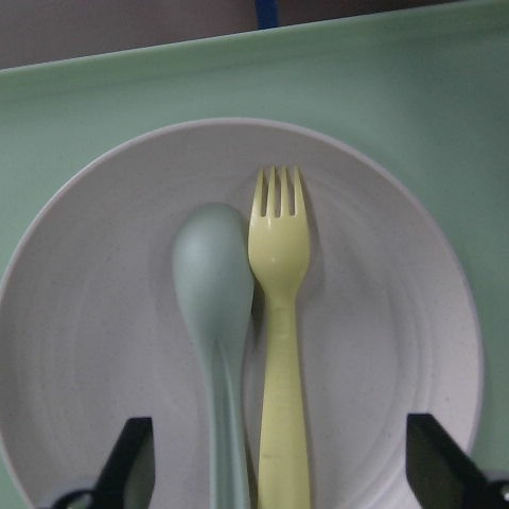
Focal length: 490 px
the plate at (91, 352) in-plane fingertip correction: Left 8.0 cm; up 0.7 cm
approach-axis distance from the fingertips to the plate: 6.3 cm
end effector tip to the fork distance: 8.4 cm
